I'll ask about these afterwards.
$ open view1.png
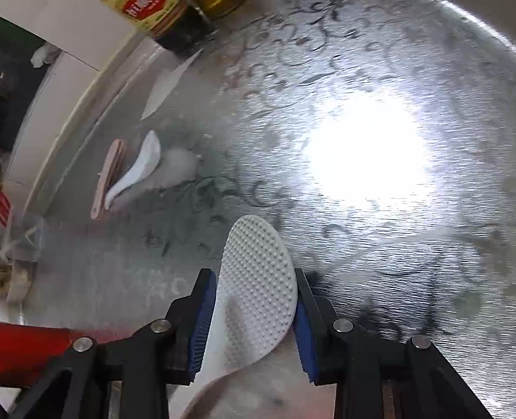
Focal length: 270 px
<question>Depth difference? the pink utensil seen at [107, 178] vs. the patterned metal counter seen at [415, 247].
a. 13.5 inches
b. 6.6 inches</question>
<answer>b. 6.6 inches</answer>
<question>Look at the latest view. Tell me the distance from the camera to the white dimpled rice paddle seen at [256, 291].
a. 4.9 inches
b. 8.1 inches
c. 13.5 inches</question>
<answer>a. 4.9 inches</answer>
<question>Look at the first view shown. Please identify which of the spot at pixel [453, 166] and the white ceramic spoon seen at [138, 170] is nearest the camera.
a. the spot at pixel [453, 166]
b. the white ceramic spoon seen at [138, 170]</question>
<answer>a. the spot at pixel [453, 166]</answer>
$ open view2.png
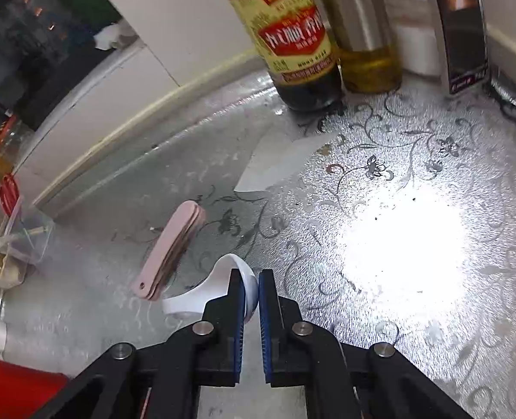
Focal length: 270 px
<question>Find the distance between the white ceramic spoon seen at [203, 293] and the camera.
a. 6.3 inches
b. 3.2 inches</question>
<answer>a. 6.3 inches</answer>
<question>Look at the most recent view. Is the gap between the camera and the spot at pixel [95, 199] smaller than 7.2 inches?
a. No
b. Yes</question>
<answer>a. No</answer>
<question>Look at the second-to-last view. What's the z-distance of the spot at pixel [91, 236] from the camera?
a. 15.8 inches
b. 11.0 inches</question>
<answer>b. 11.0 inches</answer>
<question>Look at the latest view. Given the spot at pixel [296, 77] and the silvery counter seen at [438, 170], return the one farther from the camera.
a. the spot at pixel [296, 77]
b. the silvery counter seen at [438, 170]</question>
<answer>a. the spot at pixel [296, 77]</answer>
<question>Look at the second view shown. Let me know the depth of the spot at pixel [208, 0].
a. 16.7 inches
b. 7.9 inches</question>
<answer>b. 7.9 inches</answer>
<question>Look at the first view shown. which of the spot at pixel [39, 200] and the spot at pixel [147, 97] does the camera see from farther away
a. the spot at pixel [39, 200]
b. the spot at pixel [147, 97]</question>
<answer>a. the spot at pixel [39, 200]</answer>
